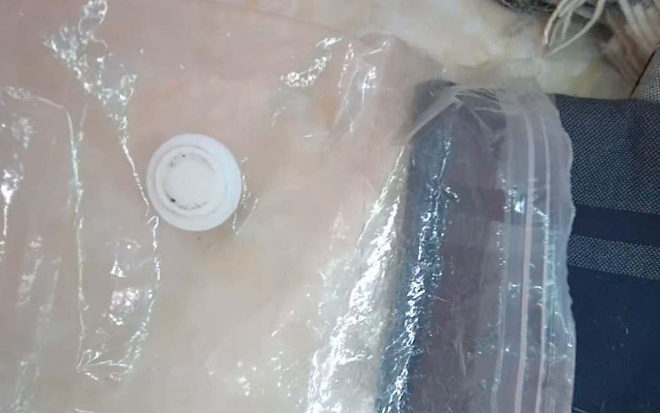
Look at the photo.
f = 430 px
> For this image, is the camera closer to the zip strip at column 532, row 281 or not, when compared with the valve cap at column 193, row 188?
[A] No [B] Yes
[B] Yes
